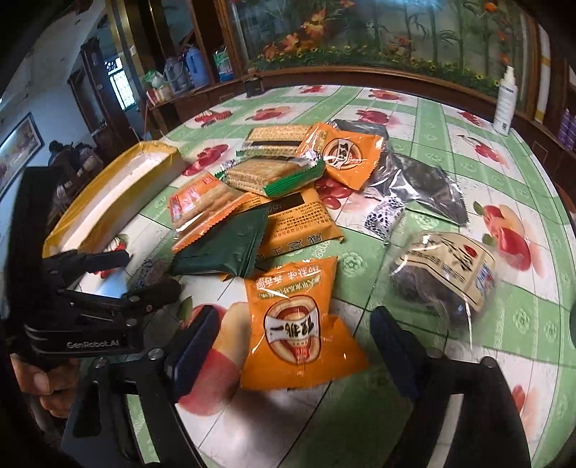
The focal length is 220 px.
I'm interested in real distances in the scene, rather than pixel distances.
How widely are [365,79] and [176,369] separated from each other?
128.9 cm

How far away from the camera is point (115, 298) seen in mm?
100

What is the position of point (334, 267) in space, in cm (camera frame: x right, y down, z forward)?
(2.4, 1.2, 13.2)

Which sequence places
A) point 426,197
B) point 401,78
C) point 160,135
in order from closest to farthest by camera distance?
point 426,197, point 401,78, point 160,135

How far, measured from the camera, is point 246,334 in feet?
0.44

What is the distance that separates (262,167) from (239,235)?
0.234ft

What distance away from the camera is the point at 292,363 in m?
0.10

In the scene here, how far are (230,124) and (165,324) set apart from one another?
1.285 ft

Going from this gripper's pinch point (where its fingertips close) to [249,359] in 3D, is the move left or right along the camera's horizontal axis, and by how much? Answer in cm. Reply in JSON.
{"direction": "left", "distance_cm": 2.4}

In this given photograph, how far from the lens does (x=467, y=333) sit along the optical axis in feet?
0.34

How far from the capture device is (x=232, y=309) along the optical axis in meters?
0.15

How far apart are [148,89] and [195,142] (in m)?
1.91

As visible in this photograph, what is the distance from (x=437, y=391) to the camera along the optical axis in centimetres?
4.8

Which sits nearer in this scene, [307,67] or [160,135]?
[307,67]

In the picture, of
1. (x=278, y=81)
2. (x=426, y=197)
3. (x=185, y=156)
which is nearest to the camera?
(x=426, y=197)

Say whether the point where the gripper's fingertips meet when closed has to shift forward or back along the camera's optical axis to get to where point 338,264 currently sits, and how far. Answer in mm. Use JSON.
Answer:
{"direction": "forward", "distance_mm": 26}

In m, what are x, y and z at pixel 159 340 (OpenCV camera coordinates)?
(-0.103, 0.070, 0.137)

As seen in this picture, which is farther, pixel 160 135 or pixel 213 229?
pixel 160 135

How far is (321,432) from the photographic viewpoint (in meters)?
0.09

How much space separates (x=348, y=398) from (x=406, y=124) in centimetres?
38.0

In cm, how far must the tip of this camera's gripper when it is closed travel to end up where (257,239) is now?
5.1

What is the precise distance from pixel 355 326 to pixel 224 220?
120mm

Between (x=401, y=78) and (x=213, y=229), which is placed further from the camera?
(x=401, y=78)

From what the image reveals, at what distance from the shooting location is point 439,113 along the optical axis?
1.058 ft

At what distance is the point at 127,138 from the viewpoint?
2550 mm

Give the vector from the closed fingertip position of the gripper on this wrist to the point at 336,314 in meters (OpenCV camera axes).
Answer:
(0.025, 0.005, 0.004)

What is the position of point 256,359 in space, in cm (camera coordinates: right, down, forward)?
(-2.0, 5.8, 10.4)
